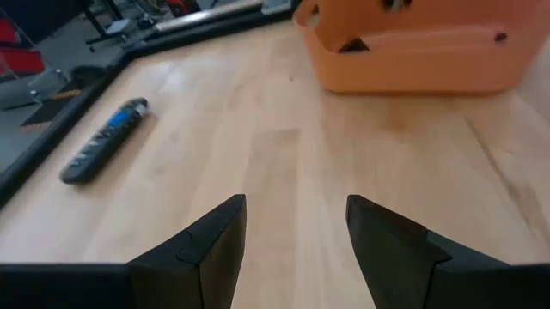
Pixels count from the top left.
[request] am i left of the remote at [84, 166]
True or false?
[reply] False.
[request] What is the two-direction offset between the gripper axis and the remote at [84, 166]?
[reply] Left: 21.8 cm / down: 5.5 cm.
